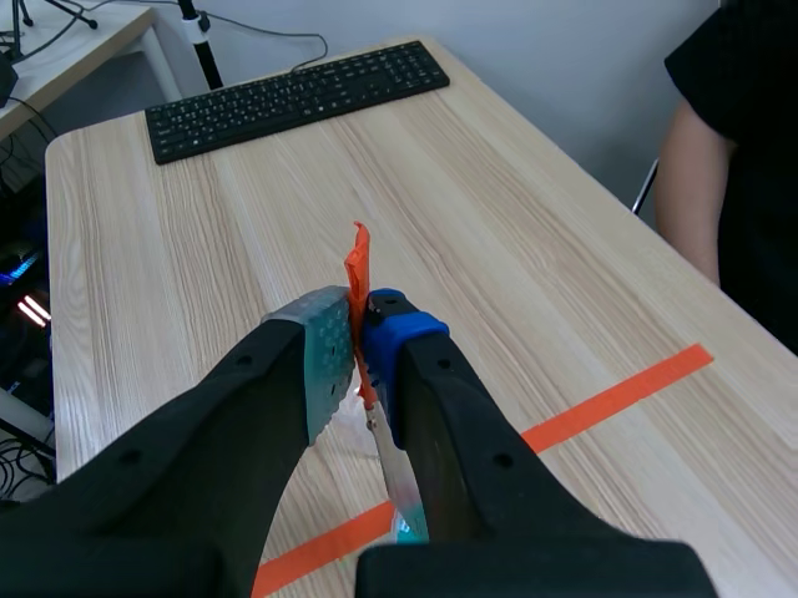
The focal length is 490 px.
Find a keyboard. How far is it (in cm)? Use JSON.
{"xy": [293, 94], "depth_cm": 69.9}
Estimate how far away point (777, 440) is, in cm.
38.4
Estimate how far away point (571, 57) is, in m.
0.780
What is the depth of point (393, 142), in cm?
64.4
